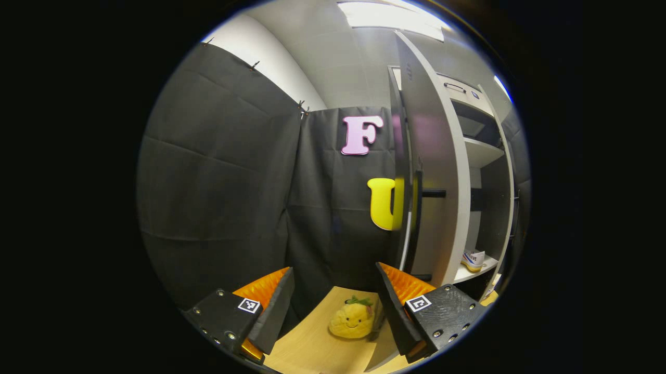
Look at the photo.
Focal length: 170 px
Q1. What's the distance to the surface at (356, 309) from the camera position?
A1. Roughly 18.8 inches.

